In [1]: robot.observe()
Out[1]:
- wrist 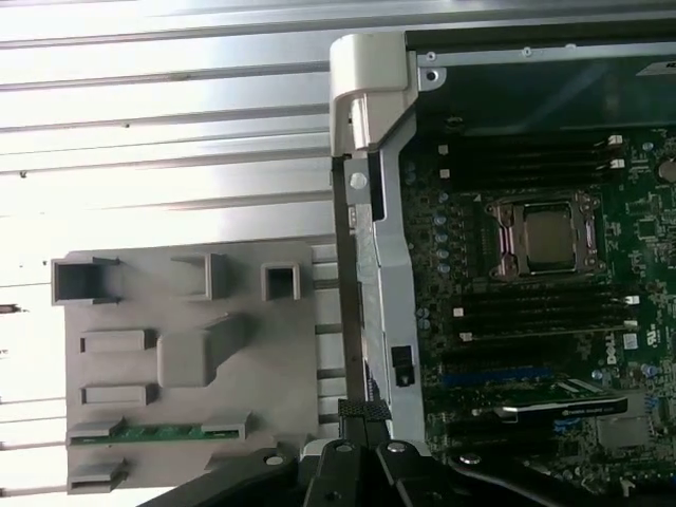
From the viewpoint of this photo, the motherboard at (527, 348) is 356 mm away.
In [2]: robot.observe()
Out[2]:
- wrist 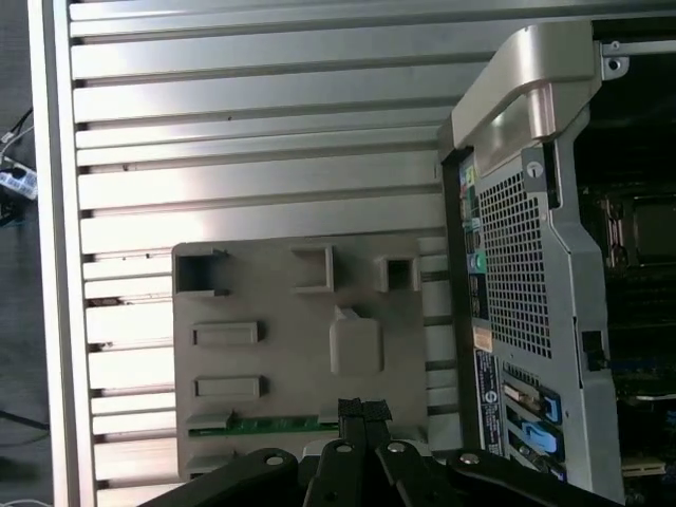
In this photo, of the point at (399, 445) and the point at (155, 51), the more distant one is the point at (155, 51).
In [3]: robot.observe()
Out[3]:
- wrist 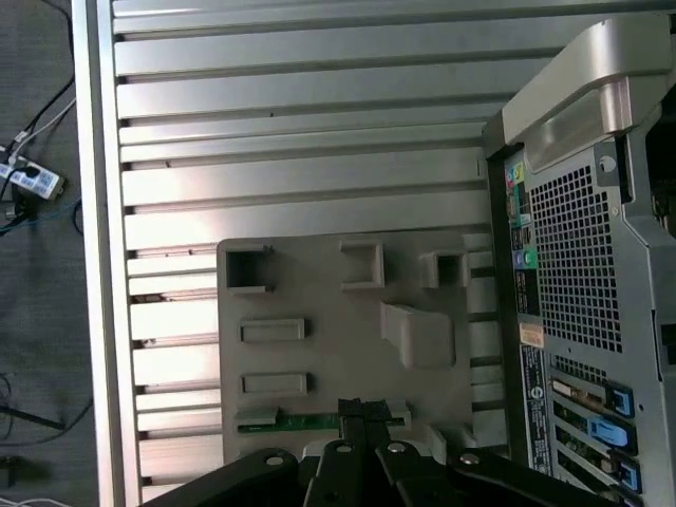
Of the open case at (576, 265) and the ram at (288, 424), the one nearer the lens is the open case.
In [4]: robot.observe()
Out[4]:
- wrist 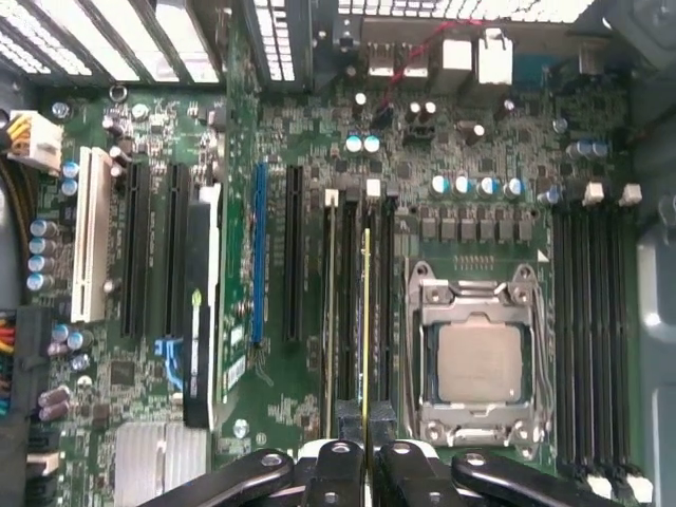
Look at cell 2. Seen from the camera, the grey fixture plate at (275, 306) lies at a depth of 364 mm.
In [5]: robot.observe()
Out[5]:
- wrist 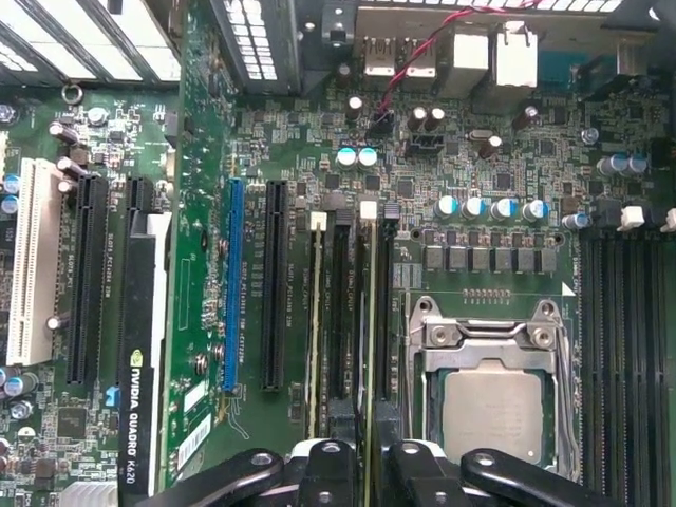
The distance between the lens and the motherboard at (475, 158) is 194 mm.
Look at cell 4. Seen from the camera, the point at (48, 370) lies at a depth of 210 mm.
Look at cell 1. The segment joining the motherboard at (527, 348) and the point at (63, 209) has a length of 426 mm.
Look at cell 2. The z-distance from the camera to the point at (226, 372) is 360 mm.
